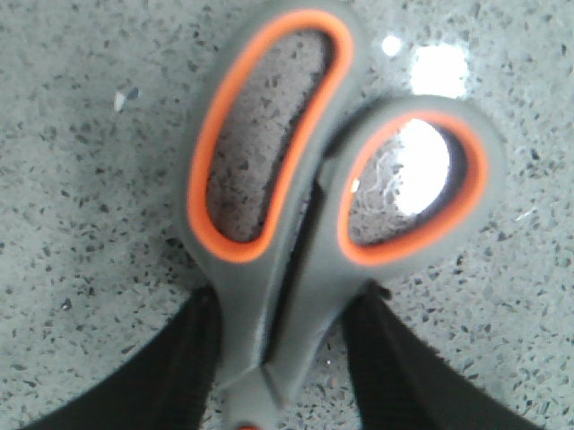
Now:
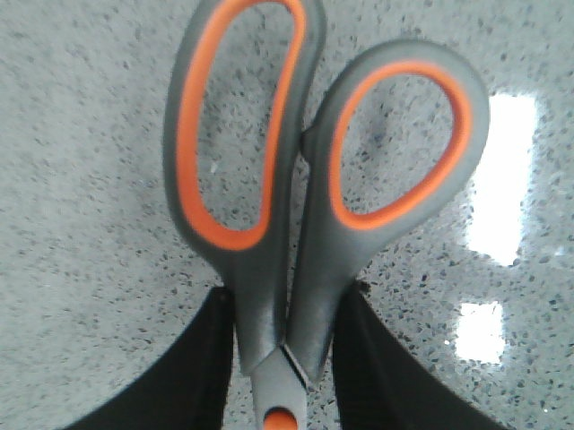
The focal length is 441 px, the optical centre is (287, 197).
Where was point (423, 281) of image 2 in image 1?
[459, 266]
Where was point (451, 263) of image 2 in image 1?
[501, 237]
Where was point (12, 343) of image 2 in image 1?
out of view
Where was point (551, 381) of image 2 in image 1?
out of view
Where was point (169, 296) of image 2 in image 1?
[60, 313]
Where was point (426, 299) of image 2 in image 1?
[463, 292]
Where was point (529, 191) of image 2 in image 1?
out of view
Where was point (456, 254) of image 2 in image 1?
[510, 224]
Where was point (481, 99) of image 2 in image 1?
moved
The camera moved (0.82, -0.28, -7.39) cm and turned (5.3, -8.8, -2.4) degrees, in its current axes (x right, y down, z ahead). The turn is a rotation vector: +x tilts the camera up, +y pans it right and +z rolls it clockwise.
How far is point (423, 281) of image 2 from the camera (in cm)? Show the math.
In image 1: (459, 266)
Lens distortion: small
With the camera's turn undone = (459, 266) rotated by (-5.3, 8.8, 2.4) degrees = (543, 325)
Disparity in x = 543 - 423 = 120 px
Pixels from centre = 543 - 287 = 256 px
Depth = (focal length * move right - pixels from centre * move ahead) / disparity = (441 * 0.82 - 256 * (-7.39)) / 120 = (361.62 - (-1891.84)) / 120 = 2253.46 / 120 = 18.8 cm
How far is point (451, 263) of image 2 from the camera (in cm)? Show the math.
In image 1: (501, 237)
Lens distortion: small
With the camera's turn undone = (501, 237) rotated by (-5.3, 8.8, 2.4) degrees = (593, 296)
Disparity in x = 593 - 451 = 142 px
Pixels from centre = 593 - 287 = 306 px
Depth = (focal length * move right - pixels from centre * move ahead) / disparity = (441 * 0.82 - 306 * (-7.39)) / 142 = (361.62 - (-2261.34)) / 142 = 2622.96 / 142 = 18.5 cm
